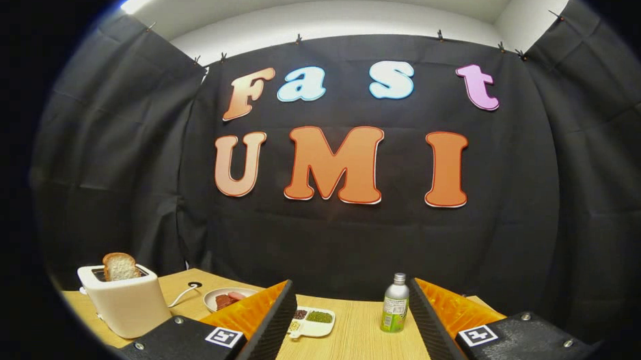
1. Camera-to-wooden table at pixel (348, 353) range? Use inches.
approximately 13.0 inches
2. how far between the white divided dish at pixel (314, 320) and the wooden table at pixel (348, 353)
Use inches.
approximately 6.2 inches
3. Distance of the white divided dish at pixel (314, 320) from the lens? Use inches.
approximately 18.6 inches
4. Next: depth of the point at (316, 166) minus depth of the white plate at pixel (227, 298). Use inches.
approximately 13.0 inches
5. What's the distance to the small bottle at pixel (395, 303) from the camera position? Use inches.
approximately 16.1 inches
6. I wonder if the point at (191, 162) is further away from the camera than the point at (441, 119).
yes
